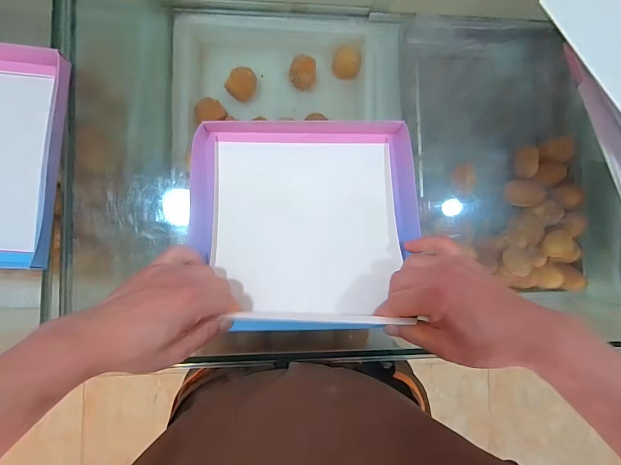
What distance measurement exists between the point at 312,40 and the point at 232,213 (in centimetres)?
48.8

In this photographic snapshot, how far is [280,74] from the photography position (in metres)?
0.741

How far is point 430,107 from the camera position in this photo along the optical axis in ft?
2.556

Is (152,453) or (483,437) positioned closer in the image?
(152,453)

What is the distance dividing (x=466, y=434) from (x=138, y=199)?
160.7cm

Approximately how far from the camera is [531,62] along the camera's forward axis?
2.567 ft

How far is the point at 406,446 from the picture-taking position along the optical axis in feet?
0.811

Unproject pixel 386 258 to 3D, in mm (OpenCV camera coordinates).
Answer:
(86, 29, 397)

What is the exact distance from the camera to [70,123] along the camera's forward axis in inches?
15.55

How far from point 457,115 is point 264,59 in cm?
42.9

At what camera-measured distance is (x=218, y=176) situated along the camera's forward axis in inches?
15.63

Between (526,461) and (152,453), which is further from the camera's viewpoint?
(526,461)

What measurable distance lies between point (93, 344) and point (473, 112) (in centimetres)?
79.9

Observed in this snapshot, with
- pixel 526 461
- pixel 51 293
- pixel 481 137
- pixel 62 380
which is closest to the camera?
pixel 62 380

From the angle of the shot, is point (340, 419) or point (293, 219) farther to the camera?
point (293, 219)

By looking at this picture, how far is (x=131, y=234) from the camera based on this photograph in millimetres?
683

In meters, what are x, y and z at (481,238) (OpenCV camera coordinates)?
(0.357, 0.014, 0.739)

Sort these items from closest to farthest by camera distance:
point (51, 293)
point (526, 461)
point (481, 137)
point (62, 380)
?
1. point (62, 380)
2. point (51, 293)
3. point (481, 137)
4. point (526, 461)

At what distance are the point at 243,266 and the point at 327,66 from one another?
1.708ft

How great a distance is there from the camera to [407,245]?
1.223 ft

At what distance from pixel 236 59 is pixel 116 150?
0.980 ft

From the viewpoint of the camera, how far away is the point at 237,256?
16.17 inches

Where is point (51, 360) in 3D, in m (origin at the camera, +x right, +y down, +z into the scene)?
(-0.192, 0.096, 0.263)
